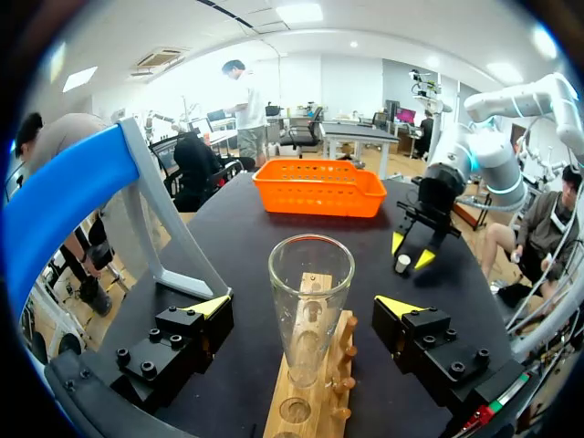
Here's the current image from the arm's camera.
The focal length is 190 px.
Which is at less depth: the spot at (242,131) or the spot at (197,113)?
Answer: The spot at (242,131).
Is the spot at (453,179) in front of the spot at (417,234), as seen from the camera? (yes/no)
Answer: Yes.
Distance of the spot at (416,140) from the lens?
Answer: About 3.606m.
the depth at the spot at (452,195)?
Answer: About 0.232m.
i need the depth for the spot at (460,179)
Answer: About 0.246m.
